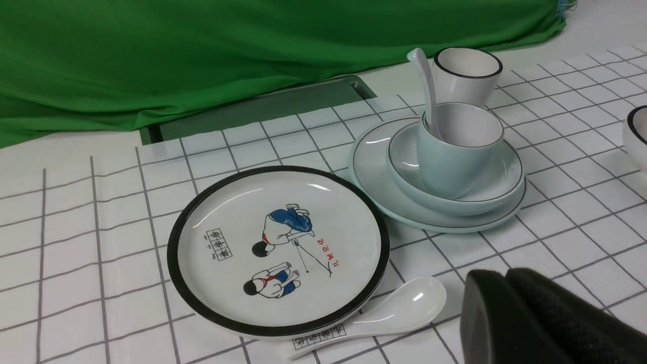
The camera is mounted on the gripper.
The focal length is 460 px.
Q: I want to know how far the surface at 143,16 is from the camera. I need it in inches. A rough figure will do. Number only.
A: 20
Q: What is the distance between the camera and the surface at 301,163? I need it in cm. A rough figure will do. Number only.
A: 50
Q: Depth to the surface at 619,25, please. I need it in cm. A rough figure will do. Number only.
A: 80
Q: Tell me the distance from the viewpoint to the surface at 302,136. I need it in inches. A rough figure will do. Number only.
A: 21
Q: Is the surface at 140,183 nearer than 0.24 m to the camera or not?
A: no
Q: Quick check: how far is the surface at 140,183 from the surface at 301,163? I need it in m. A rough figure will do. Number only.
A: 0.17
